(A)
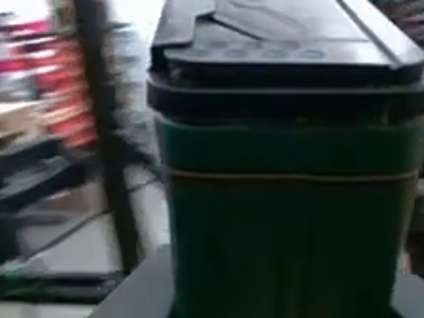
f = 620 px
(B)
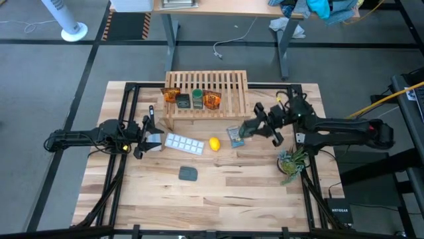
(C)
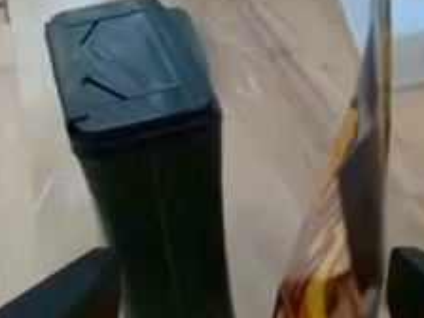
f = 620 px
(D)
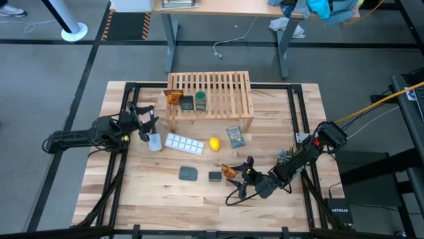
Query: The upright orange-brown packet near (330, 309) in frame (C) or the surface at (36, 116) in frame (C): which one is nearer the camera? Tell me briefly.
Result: The upright orange-brown packet near (330, 309) in frame (C) is in front.
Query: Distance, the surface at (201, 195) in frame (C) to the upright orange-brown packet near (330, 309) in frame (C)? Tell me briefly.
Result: About 0.041 metres.
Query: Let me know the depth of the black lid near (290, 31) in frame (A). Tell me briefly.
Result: Roughly 0.075 metres.
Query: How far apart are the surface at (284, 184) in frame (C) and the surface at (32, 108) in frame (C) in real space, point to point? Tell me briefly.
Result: Roughly 0.120 metres in a straight line.
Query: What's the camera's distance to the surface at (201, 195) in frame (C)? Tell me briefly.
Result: 0.132 metres from the camera.
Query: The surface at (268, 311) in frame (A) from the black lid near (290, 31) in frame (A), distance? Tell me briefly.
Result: ~0.034 metres
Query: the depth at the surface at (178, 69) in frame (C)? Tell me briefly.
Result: That's 0.132 metres.
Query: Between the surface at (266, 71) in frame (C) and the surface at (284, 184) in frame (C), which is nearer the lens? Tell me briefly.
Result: The surface at (284, 184) in frame (C) is closest.
